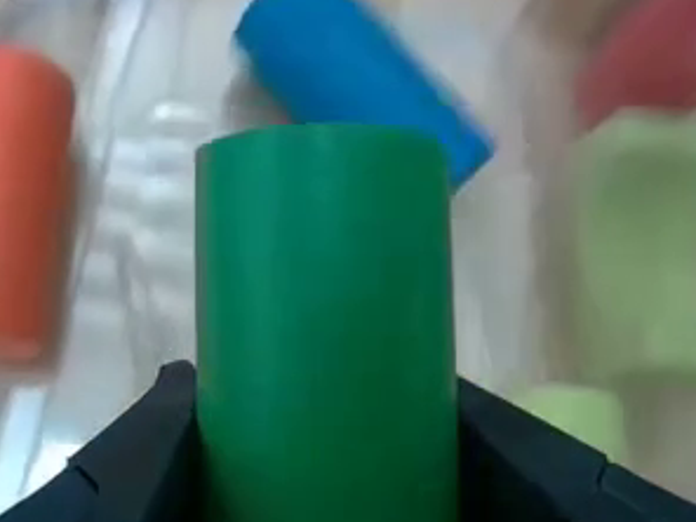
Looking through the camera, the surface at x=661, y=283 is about 190 mm away.
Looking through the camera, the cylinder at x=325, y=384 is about 77 mm away.
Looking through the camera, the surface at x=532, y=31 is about 229 mm away.
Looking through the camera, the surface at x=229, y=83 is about 197 mm away.
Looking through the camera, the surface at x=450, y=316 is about 87 mm away.
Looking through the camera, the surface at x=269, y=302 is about 79 mm away.
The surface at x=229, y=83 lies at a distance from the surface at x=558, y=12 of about 101 mm.
